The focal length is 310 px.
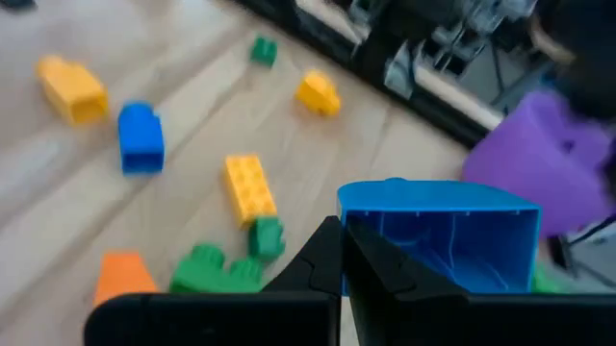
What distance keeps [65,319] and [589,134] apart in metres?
0.595

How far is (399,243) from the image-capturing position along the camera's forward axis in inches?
4.82

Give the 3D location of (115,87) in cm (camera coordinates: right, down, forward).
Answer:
(-19.0, -8.5, 30.4)

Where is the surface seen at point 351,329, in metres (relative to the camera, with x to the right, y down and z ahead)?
(0.036, 0.134, 0.267)

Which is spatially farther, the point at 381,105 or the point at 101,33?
the point at 381,105

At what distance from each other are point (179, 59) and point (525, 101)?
0.416 metres

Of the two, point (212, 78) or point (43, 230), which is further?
point (212, 78)

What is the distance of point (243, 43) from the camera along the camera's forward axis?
1.398 ft

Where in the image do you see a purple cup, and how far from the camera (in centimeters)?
[539,159], 33.8 centimeters

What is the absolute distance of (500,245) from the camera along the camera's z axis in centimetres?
11.5

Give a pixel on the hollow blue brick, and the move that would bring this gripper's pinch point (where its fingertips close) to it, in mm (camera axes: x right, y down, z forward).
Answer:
(452,241), offset (47, 9, 15)

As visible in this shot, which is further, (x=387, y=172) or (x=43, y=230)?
(x=387, y=172)

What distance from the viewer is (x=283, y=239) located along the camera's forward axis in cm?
28.7

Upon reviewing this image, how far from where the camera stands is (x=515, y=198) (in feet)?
0.357

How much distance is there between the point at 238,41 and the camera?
16.68 inches

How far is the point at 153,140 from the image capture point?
0.253 metres

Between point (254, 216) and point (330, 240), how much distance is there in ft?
0.622

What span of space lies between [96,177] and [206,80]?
16.6 centimetres

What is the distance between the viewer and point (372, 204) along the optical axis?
0.327 ft
